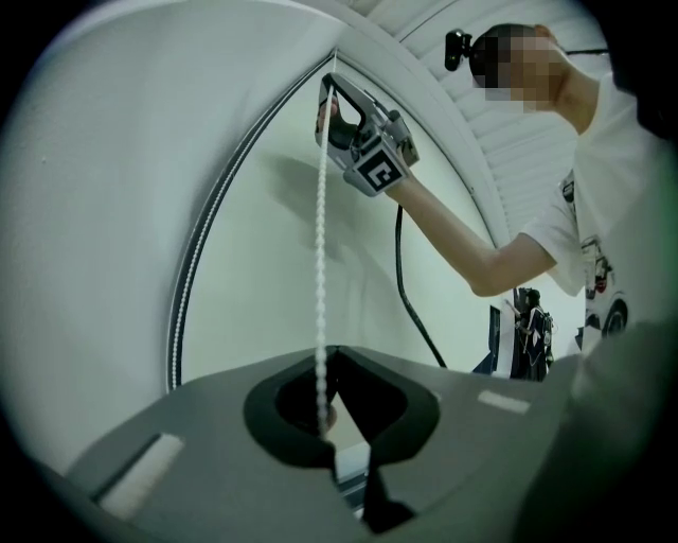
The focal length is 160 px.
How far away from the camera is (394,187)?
0.211 metres

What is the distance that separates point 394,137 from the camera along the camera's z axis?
173 mm

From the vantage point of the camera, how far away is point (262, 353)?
16.0cm

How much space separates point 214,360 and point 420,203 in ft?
1.075

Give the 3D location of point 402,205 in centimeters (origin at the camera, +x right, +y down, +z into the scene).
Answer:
(10.1, -10.3, 22.8)

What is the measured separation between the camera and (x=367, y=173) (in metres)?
0.186

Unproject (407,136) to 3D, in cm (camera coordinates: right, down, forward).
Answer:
(9.9, -19.0, 17.5)

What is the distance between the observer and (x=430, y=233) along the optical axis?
0.740 feet

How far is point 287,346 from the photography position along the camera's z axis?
17.6 cm

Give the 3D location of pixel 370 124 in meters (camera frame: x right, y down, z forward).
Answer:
(0.046, -0.202, 0.172)

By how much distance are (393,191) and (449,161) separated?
1.385 meters

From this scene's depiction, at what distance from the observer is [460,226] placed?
0.680 ft

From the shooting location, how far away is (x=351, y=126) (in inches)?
7.58

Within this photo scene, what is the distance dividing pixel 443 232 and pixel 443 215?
26 mm

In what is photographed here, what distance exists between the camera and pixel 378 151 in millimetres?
158
